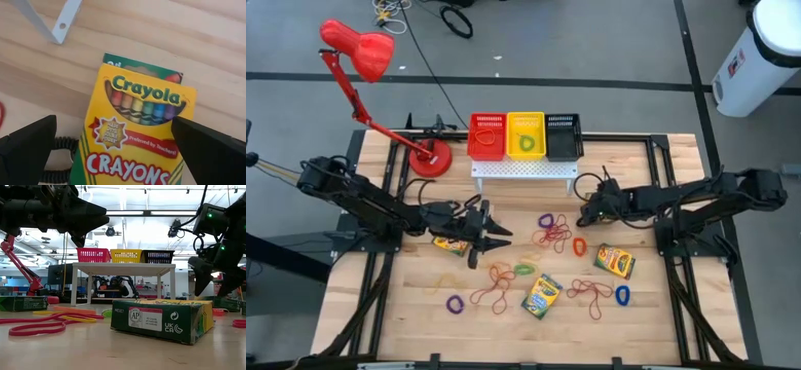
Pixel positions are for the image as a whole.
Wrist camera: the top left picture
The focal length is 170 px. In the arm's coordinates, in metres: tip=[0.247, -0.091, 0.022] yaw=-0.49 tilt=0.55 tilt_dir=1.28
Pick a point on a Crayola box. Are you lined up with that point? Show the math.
Crayola box: pixel (133, 128)
Going straight down, the gripper lands at: (118, 122)
Offset right in the image ≈ 0.011 m
Offset up in the image ≈ -0.004 m
Image right, in the arm's axes = (cos(yaw), sin(yaw)) = (cos(-0.49), sin(-0.49)) = (0.882, -0.471)
Image up, in the arm's axes = (-sin(yaw), cos(yaw)) = (0.471, 0.882)
Move = offset right * image right + offset up * image up = 0.011 * (0.882, -0.471) + (-0.004) * (0.471, 0.882) = (0.008, -0.009) m
Target = tip + move = (0.247, -0.091) + (0.008, -0.009) = (0.255, -0.100) m
Distance to move = sqrt(0.008^2 + (-0.009)^2) = 0.012 m
Lined up (within 0.02 m)? 0.012 < 0.02, so yes
